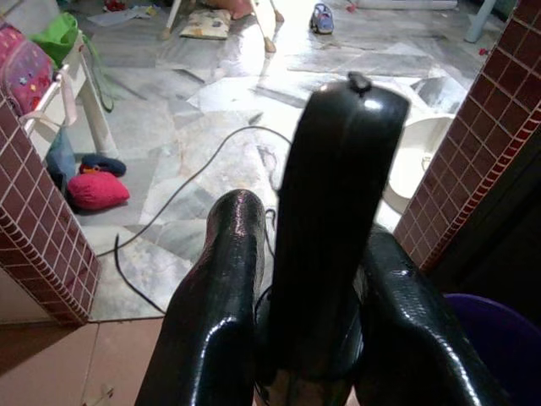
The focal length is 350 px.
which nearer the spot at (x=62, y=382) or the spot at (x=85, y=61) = The spot at (x=62, y=382)
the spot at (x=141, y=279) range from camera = 925 millimeters
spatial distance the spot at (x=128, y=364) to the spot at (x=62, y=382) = 138 millimeters
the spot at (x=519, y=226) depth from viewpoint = 766 millimeters
